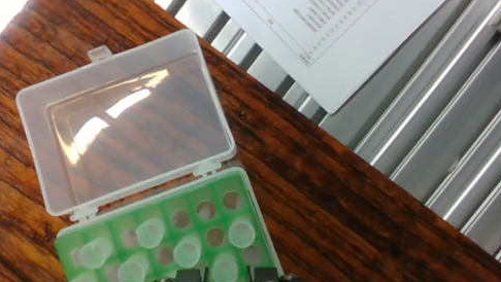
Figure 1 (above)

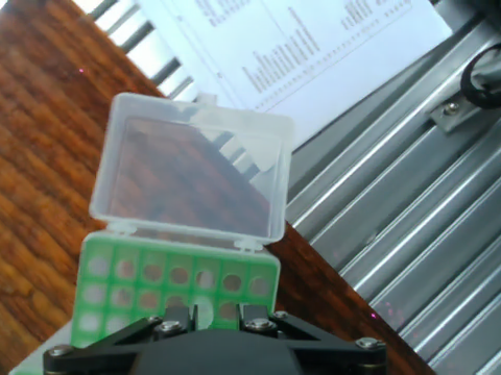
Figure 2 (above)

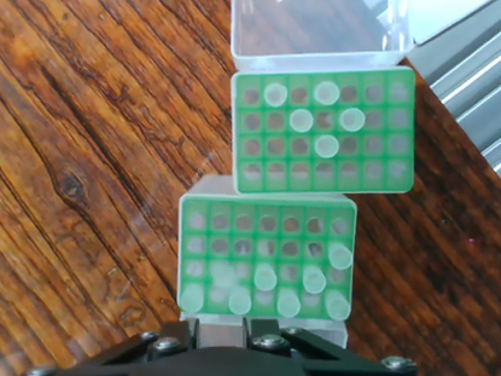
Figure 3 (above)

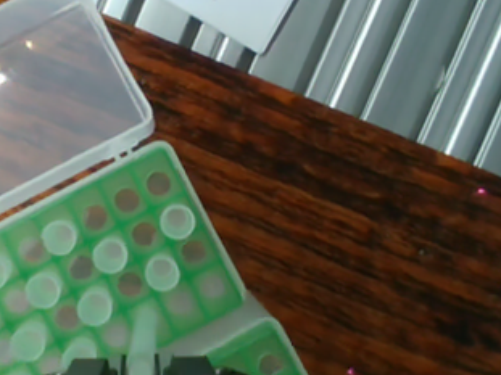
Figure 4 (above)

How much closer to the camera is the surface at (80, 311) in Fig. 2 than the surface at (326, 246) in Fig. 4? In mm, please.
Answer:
194 mm
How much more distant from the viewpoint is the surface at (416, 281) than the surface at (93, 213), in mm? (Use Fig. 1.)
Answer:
approximately 126 mm
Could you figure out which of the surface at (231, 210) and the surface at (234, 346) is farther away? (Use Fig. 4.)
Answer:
the surface at (231, 210)
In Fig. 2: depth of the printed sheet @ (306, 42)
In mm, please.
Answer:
approximately 430 mm
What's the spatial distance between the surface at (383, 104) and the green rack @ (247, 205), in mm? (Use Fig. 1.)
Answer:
approximately 194 mm
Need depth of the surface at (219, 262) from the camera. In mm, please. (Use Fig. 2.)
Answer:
approximately 295 mm
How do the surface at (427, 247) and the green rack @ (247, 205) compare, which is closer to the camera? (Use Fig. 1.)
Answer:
the green rack @ (247, 205)
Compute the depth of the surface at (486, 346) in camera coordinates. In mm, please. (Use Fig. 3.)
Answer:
approximately 537 mm
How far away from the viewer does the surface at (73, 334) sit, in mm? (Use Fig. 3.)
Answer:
approximately 537 mm
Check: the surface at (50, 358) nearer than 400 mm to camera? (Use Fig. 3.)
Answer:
no
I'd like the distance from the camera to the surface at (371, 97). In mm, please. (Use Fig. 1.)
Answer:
approximately 415 mm
